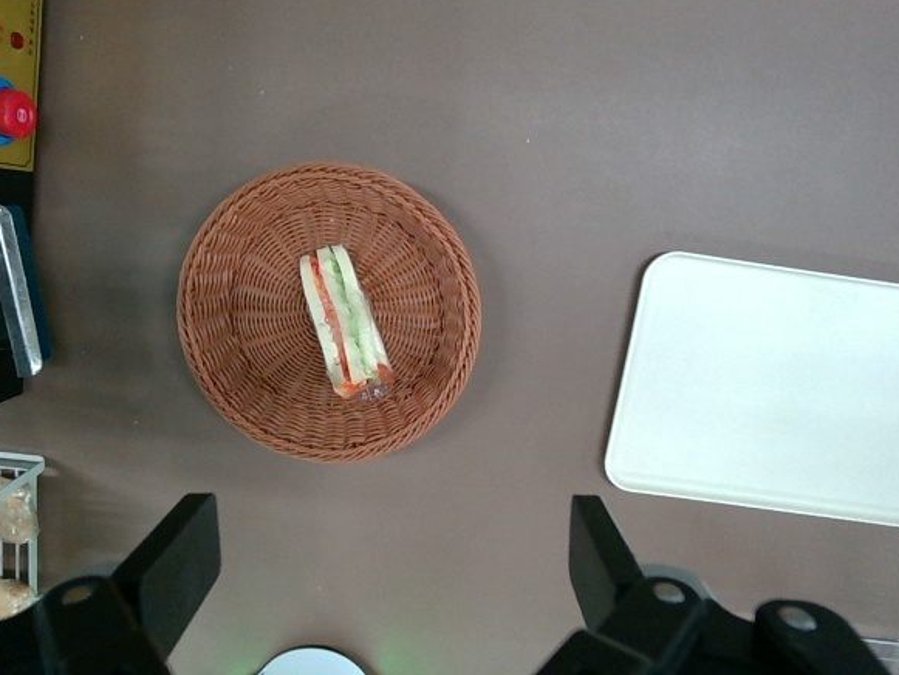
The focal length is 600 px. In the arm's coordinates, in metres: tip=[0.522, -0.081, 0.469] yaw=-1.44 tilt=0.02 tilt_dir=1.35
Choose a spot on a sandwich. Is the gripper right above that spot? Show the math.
Sandwich: pixel (352, 342)
Where the gripper would land: (437, 292)
Offset right in the picture ≈ -0.074 m
Offset up in the picture ≈ -0.033 m
Picture right, in the arm's axes = (cos(yaw), sin(yaw)) = (cos(-1.44), sin(-1.44)) = (0.130, -0.991)
Picture up, in the arm's axes = (-sin(yaw), cos(yaw)) = (0.991, 0.130)
Move = offset right * picture right + offset up * picture up = -0.074 * (0.130, -0.991) + (-0.033) * (0.991, 0.130) = (-0.042, 0.069) m
Target = tip + move = (0.522, -0.081) + (-0.042, 0.069) = (0.480, -0.012) m
Length of the move = sqrt((-0.042)^2 + 0.069^2) = 0.081 m
Lined up (within 0.02 m)? 0.081 >= 0.02, so no
